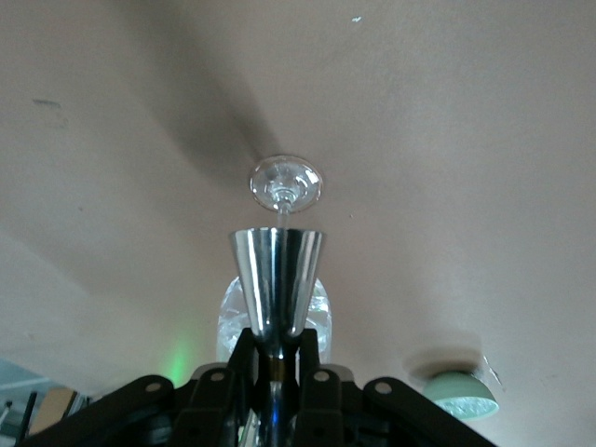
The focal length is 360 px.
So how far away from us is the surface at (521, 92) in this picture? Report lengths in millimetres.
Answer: The depth is 273 mm.
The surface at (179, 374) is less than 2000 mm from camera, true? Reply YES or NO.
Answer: YES
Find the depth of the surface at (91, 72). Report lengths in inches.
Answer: About 10.5 in.
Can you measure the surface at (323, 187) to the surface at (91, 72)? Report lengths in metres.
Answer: Best guess: 0.210 m.
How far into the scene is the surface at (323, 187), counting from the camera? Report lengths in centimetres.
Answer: Looks like 34.6 cm.
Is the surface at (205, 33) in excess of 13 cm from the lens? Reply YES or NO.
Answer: YES
